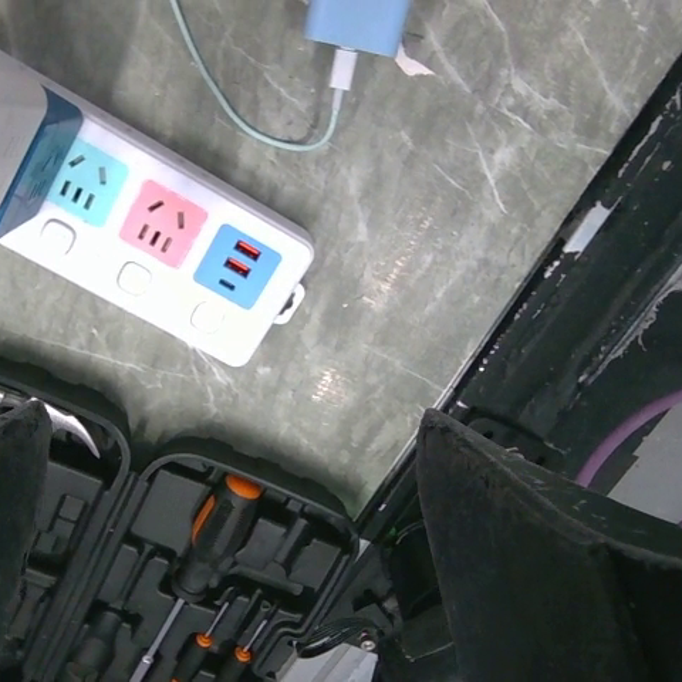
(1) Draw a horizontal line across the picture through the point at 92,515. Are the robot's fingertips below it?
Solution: No.
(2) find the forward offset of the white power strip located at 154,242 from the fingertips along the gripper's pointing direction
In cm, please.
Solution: 15.0
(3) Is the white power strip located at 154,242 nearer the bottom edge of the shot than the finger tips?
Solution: No.
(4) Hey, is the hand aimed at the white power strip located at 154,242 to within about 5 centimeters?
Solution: No.
